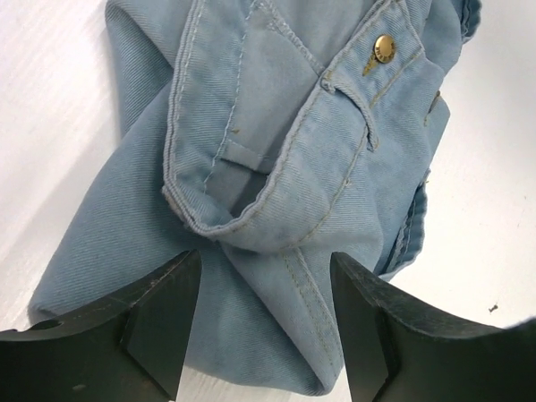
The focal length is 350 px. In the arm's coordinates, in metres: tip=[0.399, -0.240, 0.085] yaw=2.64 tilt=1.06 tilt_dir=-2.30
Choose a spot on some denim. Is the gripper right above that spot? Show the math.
Denim: at (252, 94)
Spot straight below the gripper: (251, 258)
Gap right in the image ~ 0.003 m
Gap up in the image ~ 0.085 m
Image right, in the arm's axes = (cos(yaw), sin(yaw)) = (cos(2.64), sin(2.64)) = (-0.877, 0.481)
Image up, in the arm's axes = (-sin(yaw), cos(yaw)) = (-0.481, -0.877)
Move = gap right * image right + gap up * image up = 0.003 * (-0.877, 0.481) + 0.085 * (-0.481, -0.877) = (-0.044, -0.073) m
Goal = tip + move = (0.399, -0.240) + (-0.044, -0.073) = (0.355, -0.313) m
Length of the move = sqrt((-0.044)**2 + (-0.073)**2) = 0.085 m
Lined up (within 0.02 m)? 0.085 >= 0.02, so no
